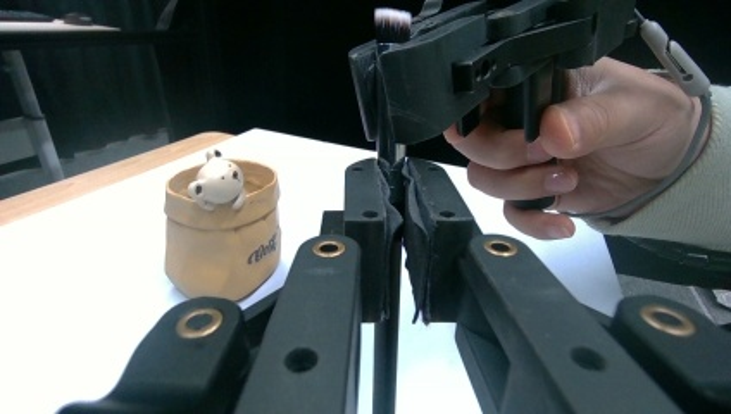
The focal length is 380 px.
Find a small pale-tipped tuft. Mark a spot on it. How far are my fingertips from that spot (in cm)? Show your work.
Where the fingertips would meet: at (399, 213), depth ≈ 11.2 cm
Small pale-tipped tuft: at (392, 19), depth ≈ 10.1 cm
Forward = object depth − fingertip depth = 10.1 − 11.2 = -1.1 cm
Right of the fingertips ≈ -0.3 cm
Down from the fingertips ≈ -5.2 cm
Straight-line distance = √(forward² + right² + down²) = √((-1.1)² + (-0.3)² + (-5.2)²) = 5.3 cm
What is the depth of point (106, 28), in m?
1.189
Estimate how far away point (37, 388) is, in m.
0.197
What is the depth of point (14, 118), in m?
1.423
